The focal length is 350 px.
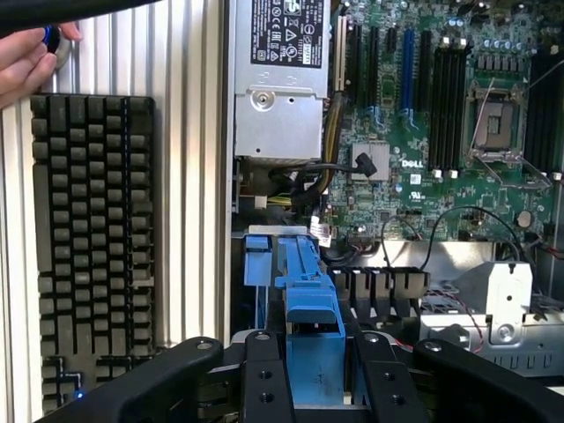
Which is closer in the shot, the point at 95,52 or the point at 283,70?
the point at 283,70

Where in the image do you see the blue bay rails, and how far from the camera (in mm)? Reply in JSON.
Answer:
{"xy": [256, 250], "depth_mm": 265}

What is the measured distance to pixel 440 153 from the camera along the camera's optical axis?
41.4cm

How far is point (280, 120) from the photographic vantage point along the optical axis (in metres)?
0.249

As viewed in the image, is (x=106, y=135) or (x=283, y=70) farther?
(x=106, y=135)

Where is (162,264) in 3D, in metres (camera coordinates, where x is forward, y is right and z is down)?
(0.415, -0.143, 0.059)

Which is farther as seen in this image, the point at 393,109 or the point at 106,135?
the point at 393,109

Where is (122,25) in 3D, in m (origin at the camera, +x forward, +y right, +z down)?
(0.389, -0.180, -0.215)

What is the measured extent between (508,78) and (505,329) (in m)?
0.294

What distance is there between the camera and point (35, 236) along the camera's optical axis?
372 mm

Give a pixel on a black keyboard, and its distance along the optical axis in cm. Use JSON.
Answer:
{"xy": [93, 237], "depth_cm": 37.5}

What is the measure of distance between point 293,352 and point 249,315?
19.5cm

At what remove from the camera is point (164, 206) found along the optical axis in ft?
1.343

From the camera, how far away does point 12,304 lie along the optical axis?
1.342 feet

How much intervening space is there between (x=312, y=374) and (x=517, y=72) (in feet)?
1.534

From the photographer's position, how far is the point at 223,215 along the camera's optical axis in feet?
0.824

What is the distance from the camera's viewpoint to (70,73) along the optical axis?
0.388 meters

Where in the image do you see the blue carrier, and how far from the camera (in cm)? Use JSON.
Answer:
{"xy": [314, 303], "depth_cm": 12.2}

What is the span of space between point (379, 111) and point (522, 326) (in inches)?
11.02

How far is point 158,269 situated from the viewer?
1.351ft
